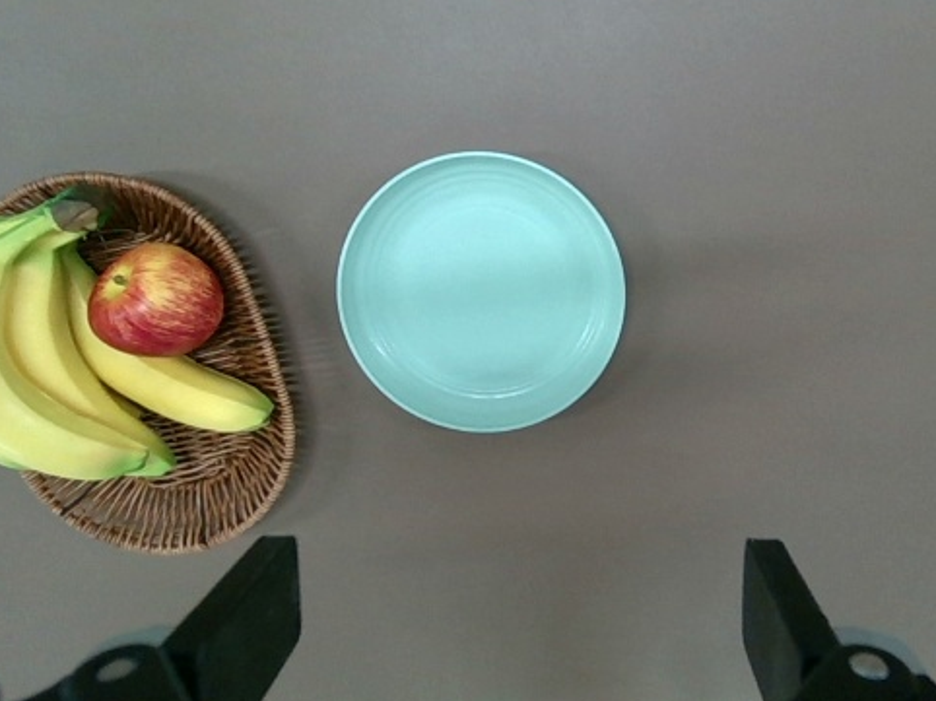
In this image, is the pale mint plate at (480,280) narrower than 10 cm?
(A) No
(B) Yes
A

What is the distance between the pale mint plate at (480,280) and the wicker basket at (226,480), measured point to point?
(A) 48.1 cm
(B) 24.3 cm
B

